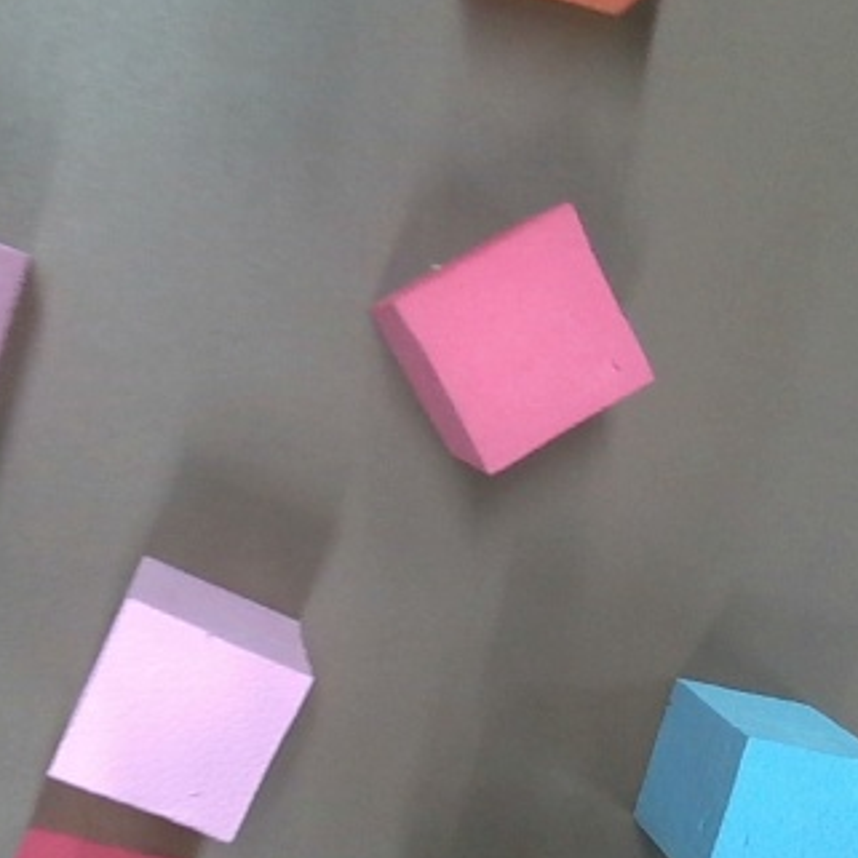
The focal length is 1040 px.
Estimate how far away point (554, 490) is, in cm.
37.6
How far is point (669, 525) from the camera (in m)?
0.386
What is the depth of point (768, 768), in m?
0.343
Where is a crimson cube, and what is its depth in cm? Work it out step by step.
Position in the image: (509, 335)
Opposite edges: (468, 254), (565, 432)
Span in the image = sqrt((565 - 468)**2 + (432 - 254)**2) = 203 px
True span ~ 5.9 cm
Depth = focal length * true span / span in the image = 1040 * 5.9 / 203 = 30.2 cm
